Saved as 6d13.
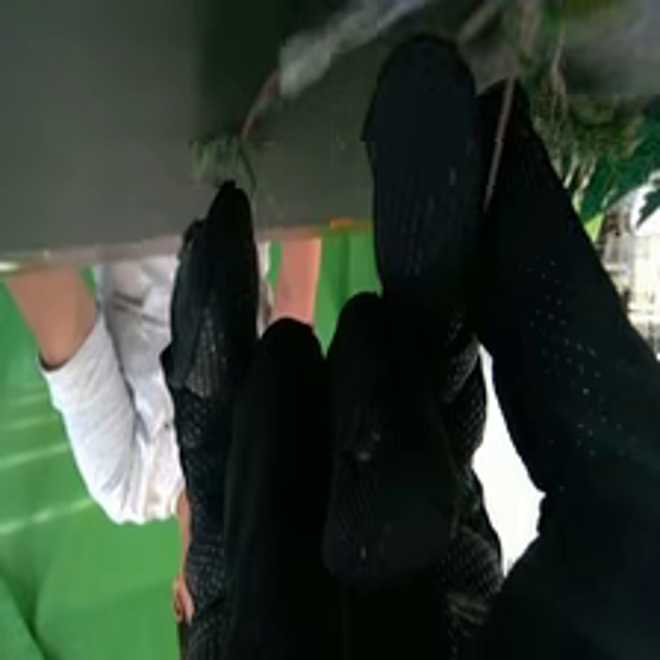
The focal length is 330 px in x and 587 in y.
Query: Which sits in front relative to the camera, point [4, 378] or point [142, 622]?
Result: point [4, 378]
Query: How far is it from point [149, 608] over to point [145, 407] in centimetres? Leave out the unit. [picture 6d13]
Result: 76.4
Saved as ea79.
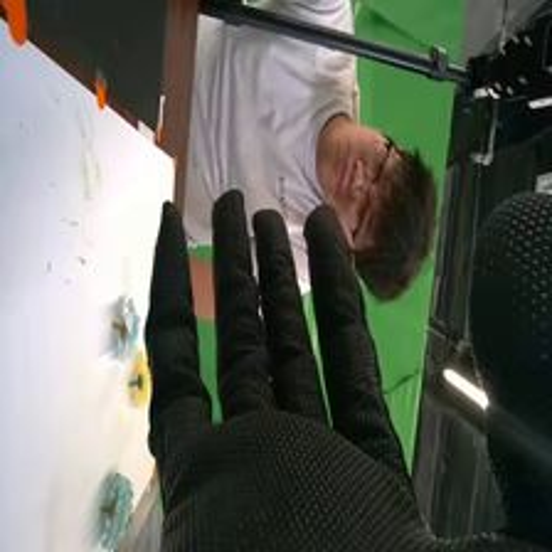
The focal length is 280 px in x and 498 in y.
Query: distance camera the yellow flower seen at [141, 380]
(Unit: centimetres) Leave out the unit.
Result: 35.1
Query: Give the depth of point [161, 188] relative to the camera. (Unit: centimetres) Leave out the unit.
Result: 38.8
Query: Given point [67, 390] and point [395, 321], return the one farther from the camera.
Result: point [395, 321]
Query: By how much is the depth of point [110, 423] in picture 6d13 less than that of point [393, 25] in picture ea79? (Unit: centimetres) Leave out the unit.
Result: 73.1
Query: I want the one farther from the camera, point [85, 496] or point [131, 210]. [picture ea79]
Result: point [131, 210]
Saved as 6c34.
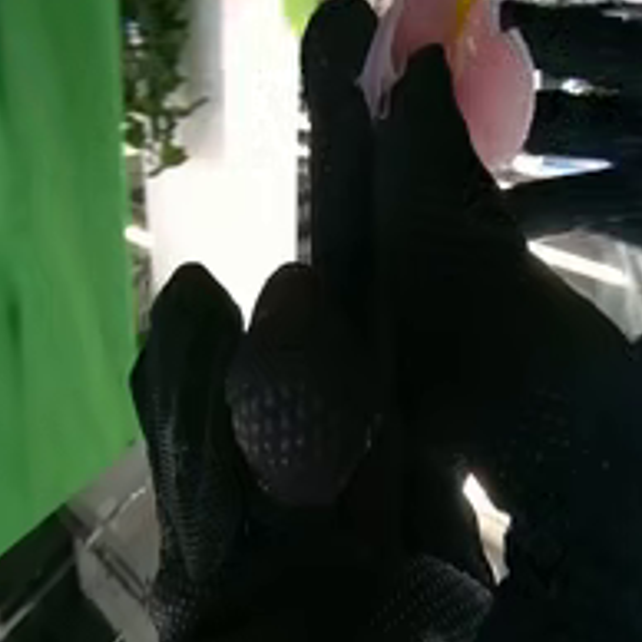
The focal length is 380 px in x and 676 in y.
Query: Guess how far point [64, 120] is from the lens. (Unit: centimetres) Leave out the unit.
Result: 105.2
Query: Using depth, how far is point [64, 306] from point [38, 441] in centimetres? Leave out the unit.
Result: 27.7
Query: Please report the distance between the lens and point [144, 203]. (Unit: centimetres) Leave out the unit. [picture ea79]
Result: 33.9
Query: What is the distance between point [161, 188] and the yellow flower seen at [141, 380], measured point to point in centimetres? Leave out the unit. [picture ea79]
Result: 14.8
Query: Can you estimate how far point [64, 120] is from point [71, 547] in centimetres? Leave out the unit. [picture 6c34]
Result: 192.4
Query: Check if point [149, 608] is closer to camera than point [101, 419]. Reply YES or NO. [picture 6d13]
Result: NO.
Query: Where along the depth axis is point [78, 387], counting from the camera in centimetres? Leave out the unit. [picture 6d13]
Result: 57.9
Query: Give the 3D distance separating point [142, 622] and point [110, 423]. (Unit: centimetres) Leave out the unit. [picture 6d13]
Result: 79.2
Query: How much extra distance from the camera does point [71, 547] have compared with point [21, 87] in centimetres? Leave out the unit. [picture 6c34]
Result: 136.2
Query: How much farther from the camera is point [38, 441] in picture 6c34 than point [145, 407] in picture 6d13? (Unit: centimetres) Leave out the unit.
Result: 51.6
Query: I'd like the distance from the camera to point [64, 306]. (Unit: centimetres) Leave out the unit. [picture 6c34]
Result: 116.0
